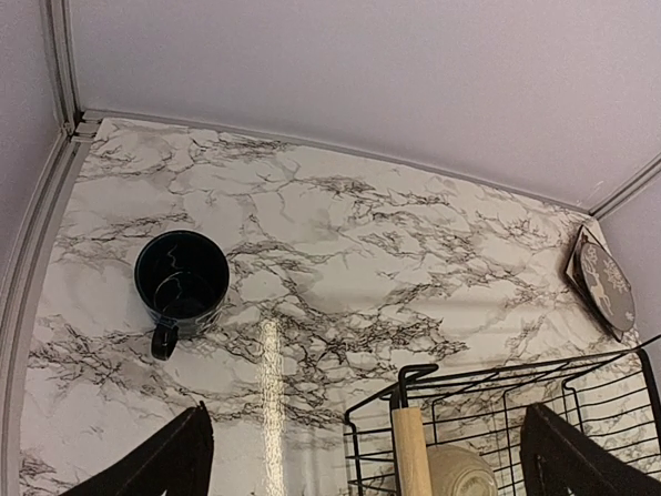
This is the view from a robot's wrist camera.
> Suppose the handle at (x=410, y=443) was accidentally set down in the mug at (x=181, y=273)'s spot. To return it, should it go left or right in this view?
right
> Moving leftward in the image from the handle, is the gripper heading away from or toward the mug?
toward
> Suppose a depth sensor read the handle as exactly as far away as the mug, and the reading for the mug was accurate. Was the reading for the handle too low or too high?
too high
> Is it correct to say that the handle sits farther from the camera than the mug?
no
